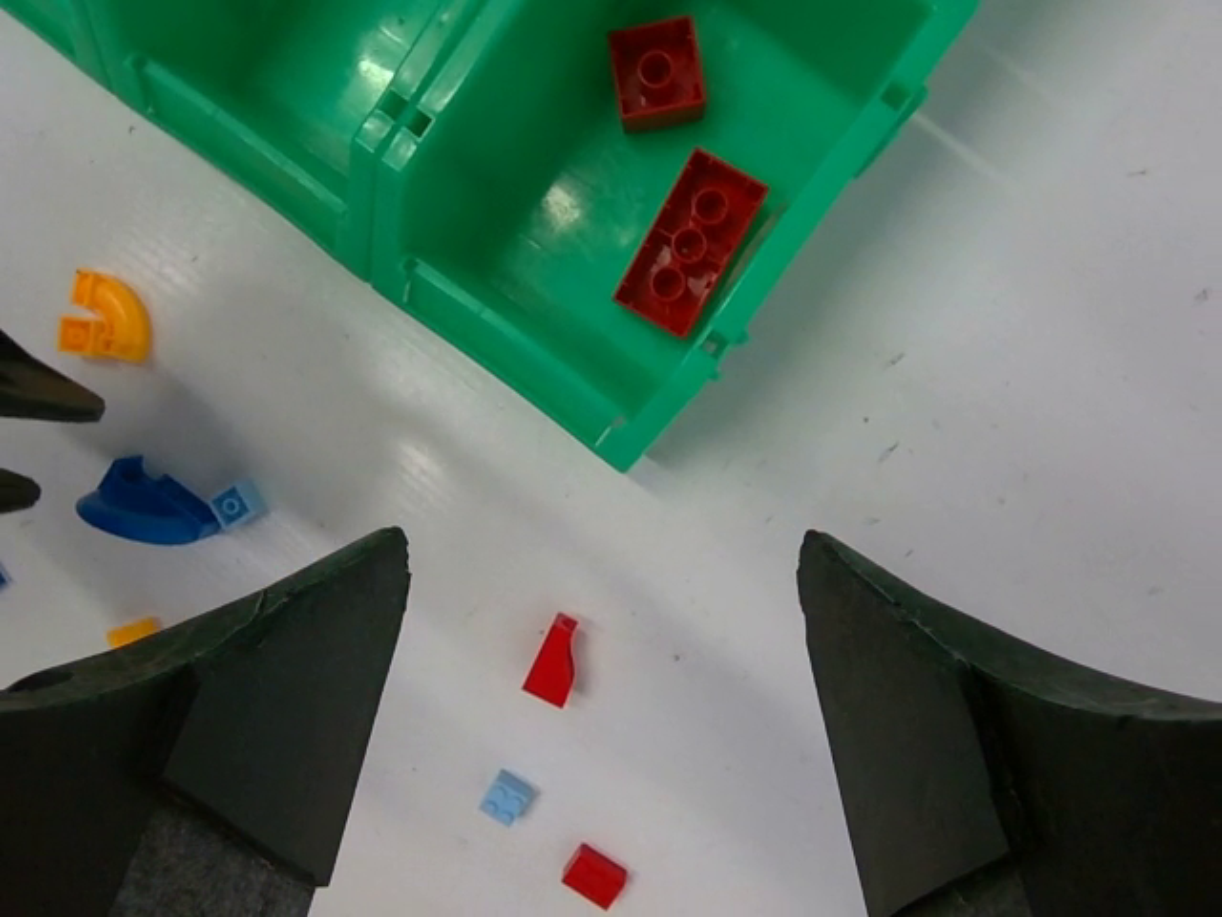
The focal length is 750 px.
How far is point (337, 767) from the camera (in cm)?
11.5
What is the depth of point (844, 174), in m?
0.222
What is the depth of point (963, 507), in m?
0.305
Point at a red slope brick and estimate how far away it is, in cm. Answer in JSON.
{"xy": [552, 660], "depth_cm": 30.9}
